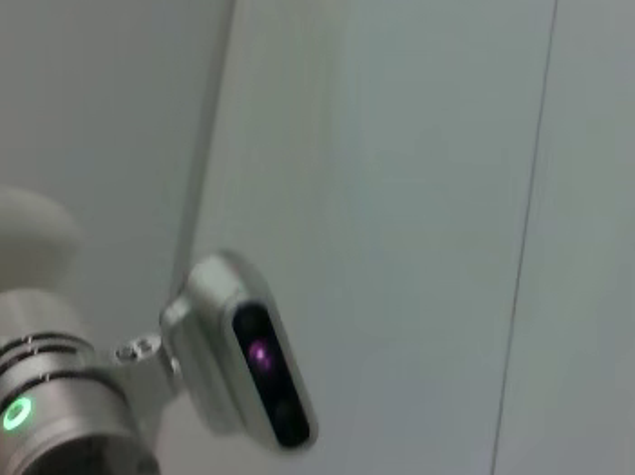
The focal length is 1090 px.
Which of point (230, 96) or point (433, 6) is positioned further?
point (230, 96)

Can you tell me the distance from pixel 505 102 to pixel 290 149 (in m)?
0.46

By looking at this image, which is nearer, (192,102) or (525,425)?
(525,425)

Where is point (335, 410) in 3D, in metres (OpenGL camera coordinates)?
(0.017, -0.167, -1.053)

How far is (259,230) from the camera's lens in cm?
134.7

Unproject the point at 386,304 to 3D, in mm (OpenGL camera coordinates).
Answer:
(63, -61, -998)

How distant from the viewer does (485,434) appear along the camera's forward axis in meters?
0.82

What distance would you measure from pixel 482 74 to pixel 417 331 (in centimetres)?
22.6

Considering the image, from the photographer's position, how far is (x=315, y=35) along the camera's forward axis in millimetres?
1280

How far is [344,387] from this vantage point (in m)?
1.04

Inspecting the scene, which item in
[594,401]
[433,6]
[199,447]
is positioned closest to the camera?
[594,401]

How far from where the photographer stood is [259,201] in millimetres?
1365

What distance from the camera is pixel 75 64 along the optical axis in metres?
1.60

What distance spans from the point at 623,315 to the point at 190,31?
1085 millimetres

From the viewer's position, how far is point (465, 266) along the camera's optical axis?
0.89m

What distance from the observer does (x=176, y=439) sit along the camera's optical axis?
4.821ft

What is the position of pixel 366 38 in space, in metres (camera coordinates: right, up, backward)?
(0.051, 0.209, -1.146)

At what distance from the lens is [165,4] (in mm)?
1645

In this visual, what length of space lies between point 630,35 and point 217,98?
97.7 cm

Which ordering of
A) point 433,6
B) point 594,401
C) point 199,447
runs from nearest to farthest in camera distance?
point 594,401, point 433,6, point 199,447

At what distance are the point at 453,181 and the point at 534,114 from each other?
117mm

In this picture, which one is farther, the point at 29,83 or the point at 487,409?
the point at 29,83

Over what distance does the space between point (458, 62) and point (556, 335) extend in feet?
0.97
